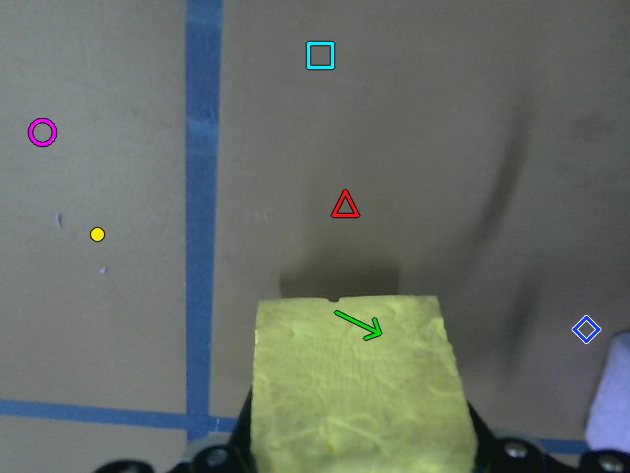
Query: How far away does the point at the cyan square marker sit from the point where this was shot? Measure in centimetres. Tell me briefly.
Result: Roughly 13.2 cm from the viewpoint.
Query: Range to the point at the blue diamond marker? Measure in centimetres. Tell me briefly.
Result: Its depth is about 18.5 cm.
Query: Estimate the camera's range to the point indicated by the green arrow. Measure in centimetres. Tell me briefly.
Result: It's about 13.4 cm away.
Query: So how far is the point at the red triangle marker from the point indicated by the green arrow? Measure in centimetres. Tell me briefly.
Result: About 4.6 cm, straight-line.
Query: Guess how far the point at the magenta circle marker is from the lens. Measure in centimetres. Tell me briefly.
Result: 14.2 cm from the camera.
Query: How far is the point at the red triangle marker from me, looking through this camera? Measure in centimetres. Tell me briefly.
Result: Looks like 15.6 cm.
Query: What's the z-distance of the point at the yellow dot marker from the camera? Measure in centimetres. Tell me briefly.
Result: Close to 16.0 cm.
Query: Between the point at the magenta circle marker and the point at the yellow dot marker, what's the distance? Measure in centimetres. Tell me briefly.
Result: It comes to 3.8 cm.
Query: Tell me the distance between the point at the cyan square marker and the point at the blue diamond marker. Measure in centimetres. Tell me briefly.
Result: Somewhere around 15.1 cm.
